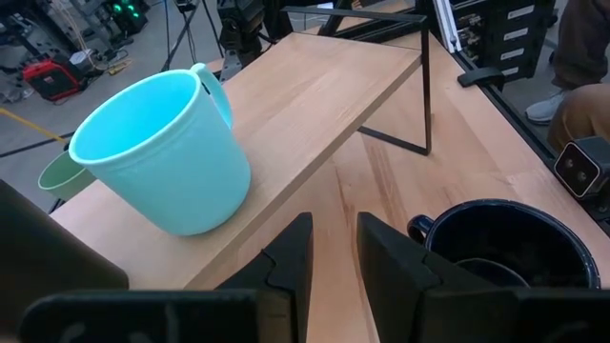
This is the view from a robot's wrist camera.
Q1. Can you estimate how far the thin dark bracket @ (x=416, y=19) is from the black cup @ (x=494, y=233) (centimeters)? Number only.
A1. 20.1

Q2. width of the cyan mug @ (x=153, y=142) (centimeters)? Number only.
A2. 11.3

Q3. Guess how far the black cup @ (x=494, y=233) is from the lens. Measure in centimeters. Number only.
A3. 26.0

